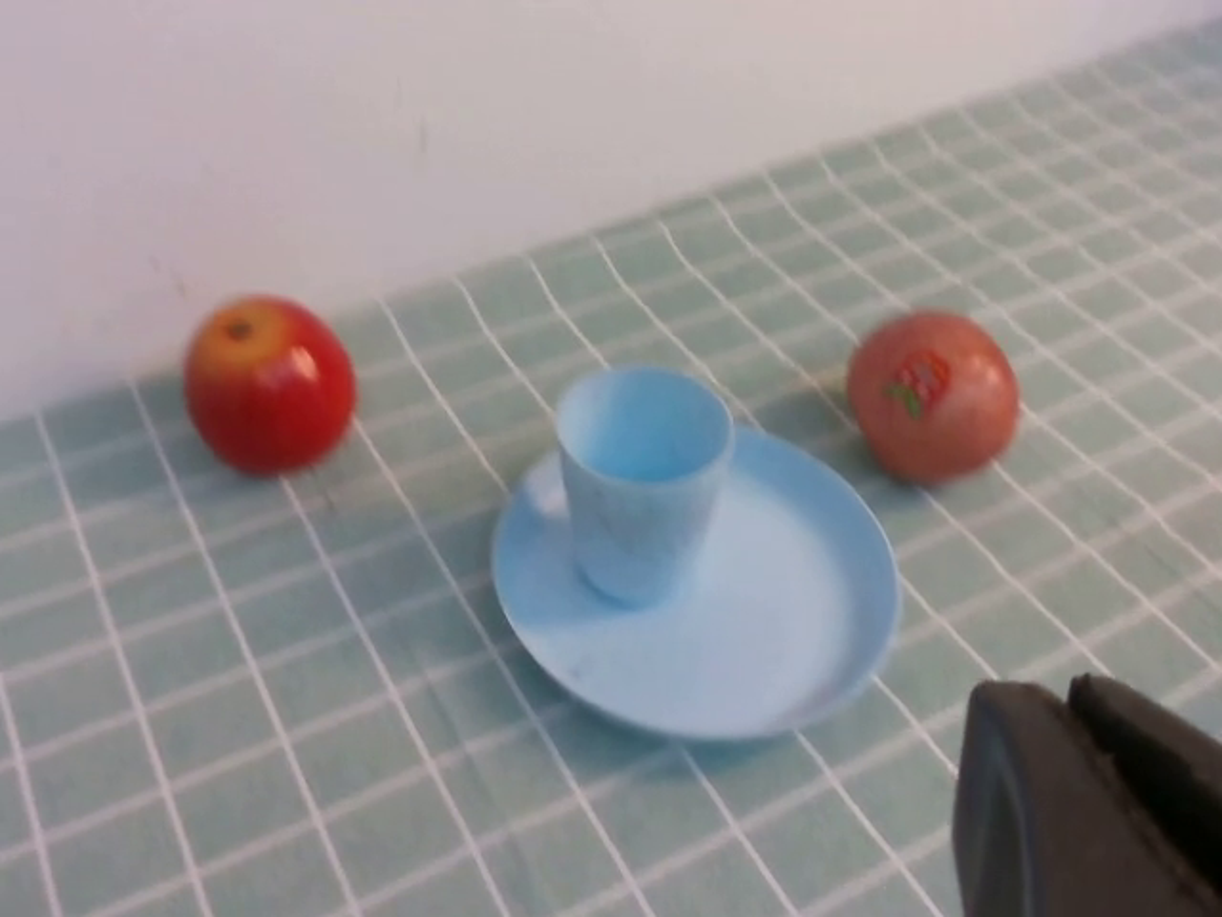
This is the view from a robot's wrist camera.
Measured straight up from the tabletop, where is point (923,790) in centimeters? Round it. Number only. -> 0
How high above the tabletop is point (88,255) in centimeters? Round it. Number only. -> 8
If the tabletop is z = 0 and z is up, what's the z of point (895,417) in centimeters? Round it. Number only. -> 4
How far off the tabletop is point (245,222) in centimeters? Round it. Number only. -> 7
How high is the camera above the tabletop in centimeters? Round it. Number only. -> 42
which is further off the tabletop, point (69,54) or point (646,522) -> point (69,54)
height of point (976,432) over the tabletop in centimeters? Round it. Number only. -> 5
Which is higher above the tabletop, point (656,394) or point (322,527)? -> point (656,394)
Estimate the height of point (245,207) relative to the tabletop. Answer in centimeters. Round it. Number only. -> 8
